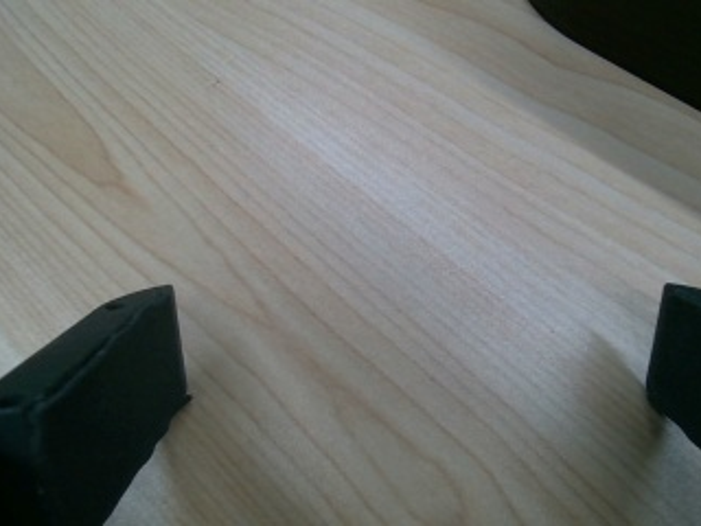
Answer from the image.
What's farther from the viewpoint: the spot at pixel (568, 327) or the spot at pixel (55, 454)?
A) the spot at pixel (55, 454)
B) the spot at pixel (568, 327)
B)
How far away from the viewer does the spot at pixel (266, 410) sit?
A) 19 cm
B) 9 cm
B)
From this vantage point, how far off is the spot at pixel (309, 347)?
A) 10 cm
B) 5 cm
A)
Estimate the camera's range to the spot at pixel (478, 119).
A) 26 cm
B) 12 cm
B)
